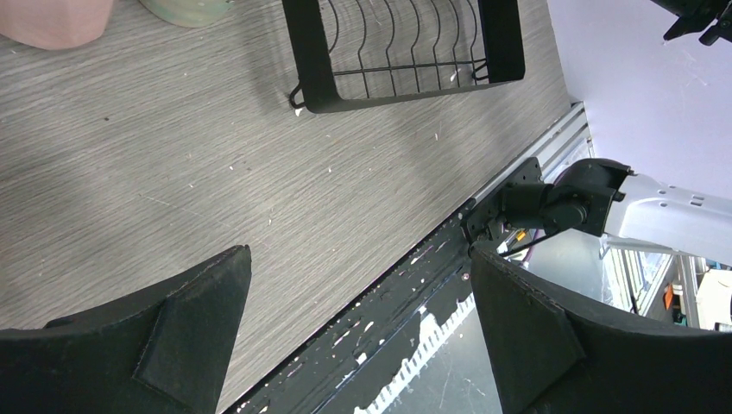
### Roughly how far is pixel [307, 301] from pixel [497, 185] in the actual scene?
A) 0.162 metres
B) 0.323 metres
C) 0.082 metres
B)

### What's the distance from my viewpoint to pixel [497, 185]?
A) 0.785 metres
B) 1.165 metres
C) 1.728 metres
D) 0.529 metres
D)

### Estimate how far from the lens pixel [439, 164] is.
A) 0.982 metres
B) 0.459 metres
B)

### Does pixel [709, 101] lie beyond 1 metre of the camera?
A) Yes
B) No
B)

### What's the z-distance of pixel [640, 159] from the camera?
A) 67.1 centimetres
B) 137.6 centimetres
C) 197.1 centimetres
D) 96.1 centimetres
A)

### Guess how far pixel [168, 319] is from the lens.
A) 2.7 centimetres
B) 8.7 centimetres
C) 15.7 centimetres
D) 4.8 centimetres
B)

